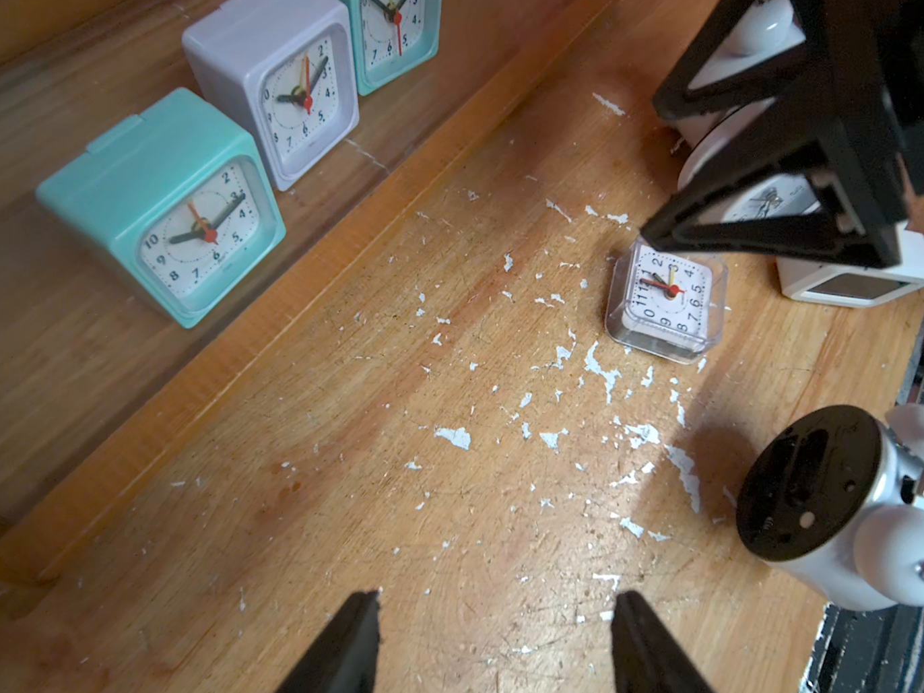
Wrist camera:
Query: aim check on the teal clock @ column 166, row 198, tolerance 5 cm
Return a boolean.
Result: False
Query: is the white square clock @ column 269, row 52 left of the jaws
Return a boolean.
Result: True
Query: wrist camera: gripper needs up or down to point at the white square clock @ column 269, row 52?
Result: Up.
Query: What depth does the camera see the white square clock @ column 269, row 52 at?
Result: 17.3 cm.
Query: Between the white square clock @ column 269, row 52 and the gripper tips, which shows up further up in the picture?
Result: The white square clock @ column 269, row 52.
